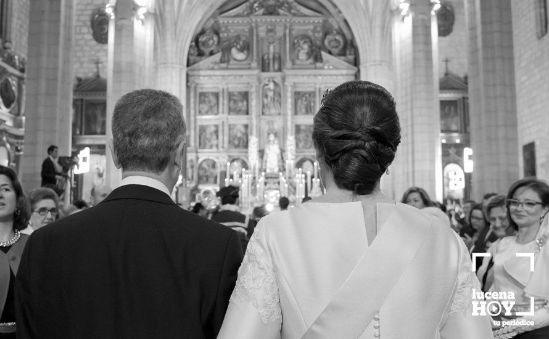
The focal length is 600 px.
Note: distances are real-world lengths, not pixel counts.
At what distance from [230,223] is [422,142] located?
33.6ft

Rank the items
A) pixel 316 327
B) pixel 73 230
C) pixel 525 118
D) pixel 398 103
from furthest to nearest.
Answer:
1. pixel 398 103
2. pixel 525 118
3. pixel 73 230
4. pixel 316 327

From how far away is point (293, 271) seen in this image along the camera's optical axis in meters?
1.72

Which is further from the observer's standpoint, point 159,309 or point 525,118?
point 525,118

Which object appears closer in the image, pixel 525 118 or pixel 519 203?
pixel 519 203

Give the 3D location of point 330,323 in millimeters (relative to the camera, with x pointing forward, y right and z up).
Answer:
(1688, 157, -432)

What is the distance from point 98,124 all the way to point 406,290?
26831 mm

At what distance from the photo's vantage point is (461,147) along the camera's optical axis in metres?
26.3

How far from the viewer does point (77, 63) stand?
27828mm

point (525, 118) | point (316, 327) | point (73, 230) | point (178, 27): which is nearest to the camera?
point (316, 327)

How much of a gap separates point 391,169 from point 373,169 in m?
20.3

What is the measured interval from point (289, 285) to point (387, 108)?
1.97 feet

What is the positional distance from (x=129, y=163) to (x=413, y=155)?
14.3 meters

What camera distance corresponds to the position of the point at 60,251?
78.2 inches

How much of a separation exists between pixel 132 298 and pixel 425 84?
1485 centimetres

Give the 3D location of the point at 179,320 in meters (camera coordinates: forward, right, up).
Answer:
(1.92, -0.30, -0.48)

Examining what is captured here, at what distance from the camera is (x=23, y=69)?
21.6m

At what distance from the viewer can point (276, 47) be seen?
30.7 meters

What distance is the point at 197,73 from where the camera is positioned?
30.2 meters

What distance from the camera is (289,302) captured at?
172cm

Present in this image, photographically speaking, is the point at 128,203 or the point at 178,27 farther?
the point at 178,27

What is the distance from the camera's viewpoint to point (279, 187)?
90.6ft

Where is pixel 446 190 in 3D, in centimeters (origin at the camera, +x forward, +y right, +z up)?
(2556, 734, -91)
